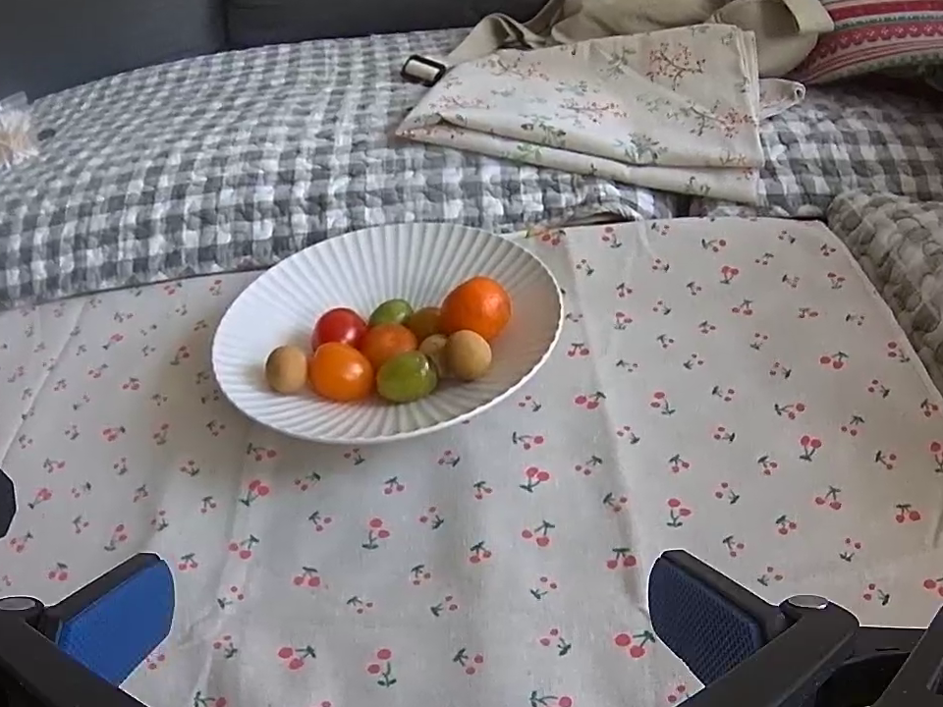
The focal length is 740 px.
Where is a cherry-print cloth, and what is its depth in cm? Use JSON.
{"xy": [731, 401], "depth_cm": 39.9}
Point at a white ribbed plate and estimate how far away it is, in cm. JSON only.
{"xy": [409, 259], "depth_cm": 51.2}
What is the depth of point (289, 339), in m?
0.48
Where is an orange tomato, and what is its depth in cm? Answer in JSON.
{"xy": [338, 370], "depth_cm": 42.2}
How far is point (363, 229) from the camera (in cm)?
52.6
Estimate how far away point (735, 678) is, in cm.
6.9
